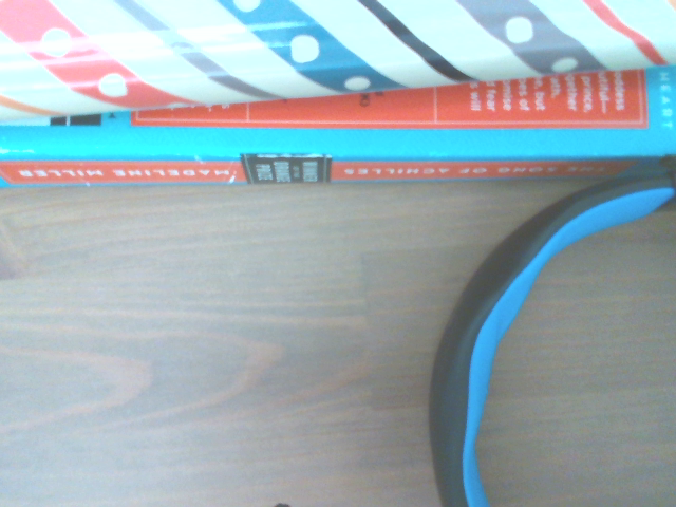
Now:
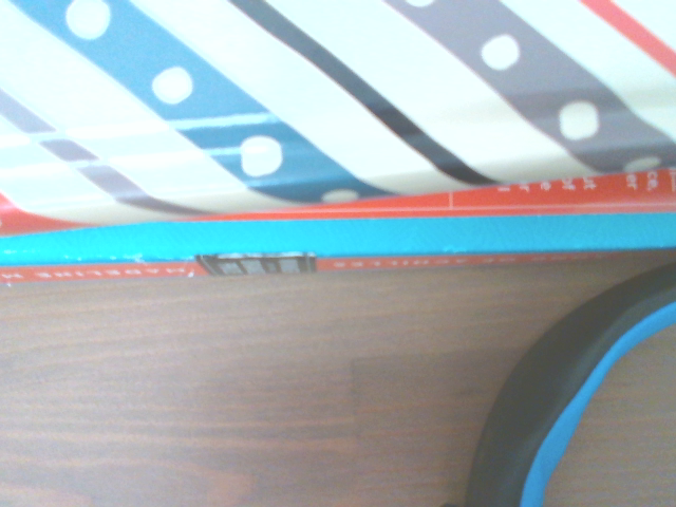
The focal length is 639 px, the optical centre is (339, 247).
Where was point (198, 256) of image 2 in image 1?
[242, 154]
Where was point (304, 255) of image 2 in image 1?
[323, 156]
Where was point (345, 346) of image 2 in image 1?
[357, 243]
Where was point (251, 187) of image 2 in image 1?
[298, 70]
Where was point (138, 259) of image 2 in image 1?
[197, 156]
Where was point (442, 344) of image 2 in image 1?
[434, 241]
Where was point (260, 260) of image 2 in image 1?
[289, 161]
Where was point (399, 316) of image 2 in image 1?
[400, 219]
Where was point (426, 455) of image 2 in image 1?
[421, 329]
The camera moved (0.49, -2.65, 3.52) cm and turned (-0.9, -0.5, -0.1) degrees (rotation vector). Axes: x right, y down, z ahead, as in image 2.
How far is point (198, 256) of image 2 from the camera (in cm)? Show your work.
In image 1: (242, 154)
Lens distortion: small
With the camera's turn undone = (242, 154) rotated by (0.9, 0.5, 0.1) degrees = (248, 144)
Disparity in y = 144 - 256 = -112 px
Pixels from centre = 144 - 247 = -103 px
Depth = (focal length * move down - pixels from centre * move ahead) / disparity = (639 * (-2.65) - (-103) * 3.52) / (-112) = (-1693.35 - (-362.56)) / (-112) = -1330.79 / (-112) = 11.9 cm
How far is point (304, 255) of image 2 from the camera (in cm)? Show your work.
In image 1: (323, 156)
Lens distortion: small
With the camera's turn undone = (323, 156) rotated by (0.9, 0.5, 0.1) degrees = (329, 146)
Disparity in y = 146 - 255 = -109 px
Pixels from centre = 146 - 247 = -101 px
Depth = (focal length * move down - pixels from centre * move ahead) / disparity = (639 * (-2.65) - (-101) * 3.52) / (-109) = (-1693.35 - (-355.52)) / (-109) = -1337.83 / (-109) = 12.3 cm
